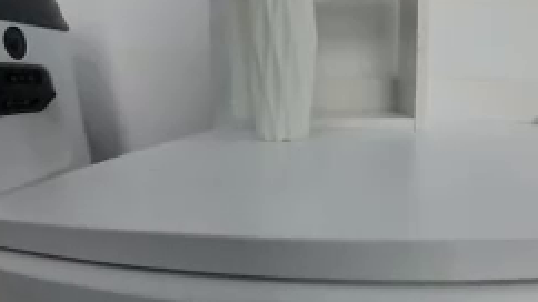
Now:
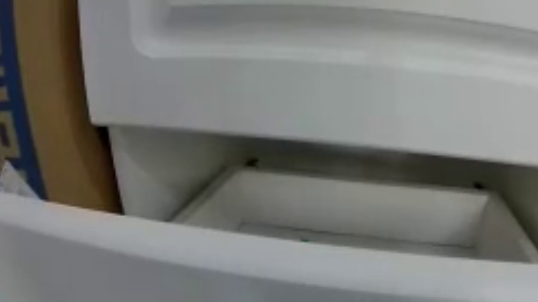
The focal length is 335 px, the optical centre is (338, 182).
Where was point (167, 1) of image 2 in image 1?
out of view
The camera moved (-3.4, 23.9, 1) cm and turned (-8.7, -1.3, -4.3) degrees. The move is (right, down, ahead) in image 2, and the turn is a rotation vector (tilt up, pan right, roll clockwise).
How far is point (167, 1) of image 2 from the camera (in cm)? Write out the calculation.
In image 1: out of view, so can't triangulate
Depth by eye ≈ 16.2 cm
